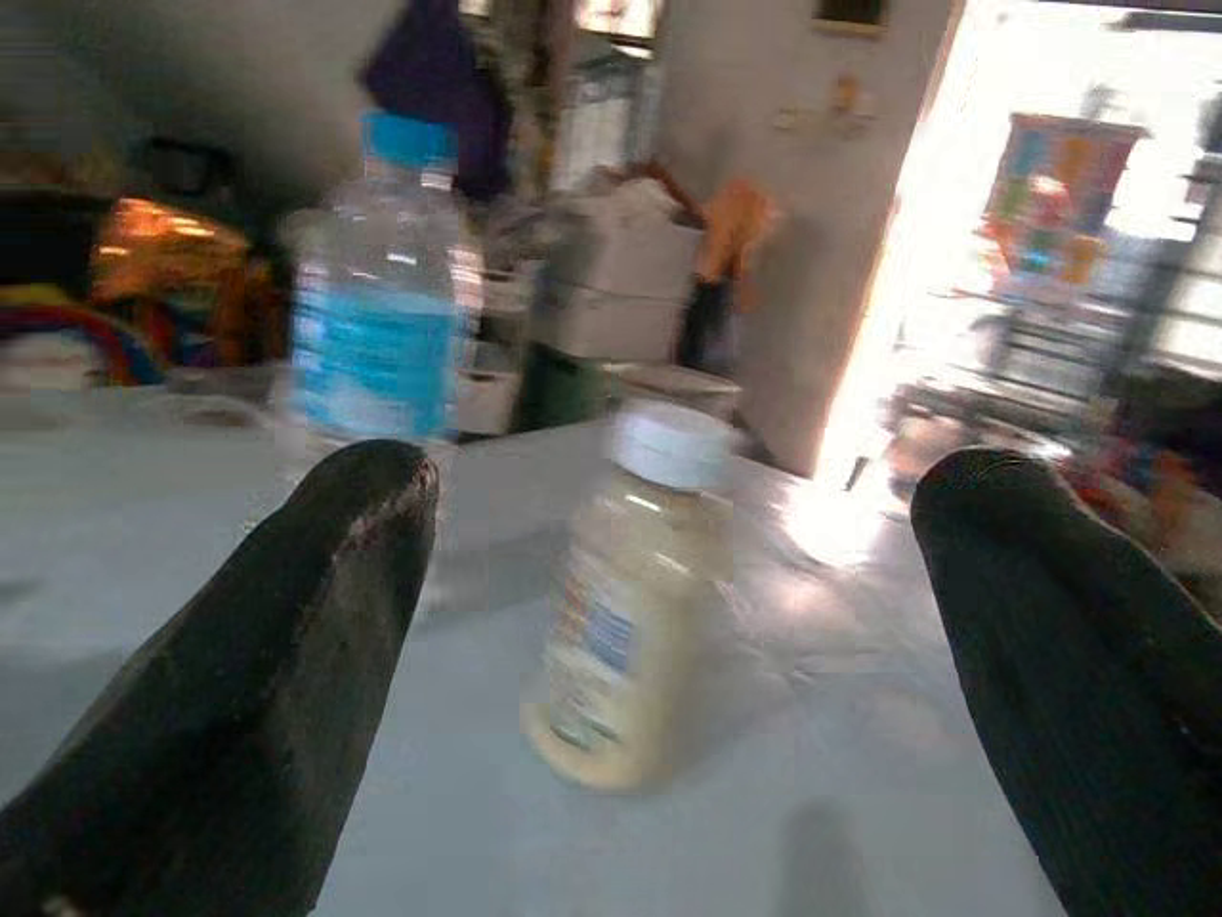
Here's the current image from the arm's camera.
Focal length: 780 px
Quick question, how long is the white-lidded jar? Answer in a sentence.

Physically, the white-lidded jar is about 5.2 in in length.

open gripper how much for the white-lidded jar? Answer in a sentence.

The width across the white-lidded jar works out to 1.9 in.

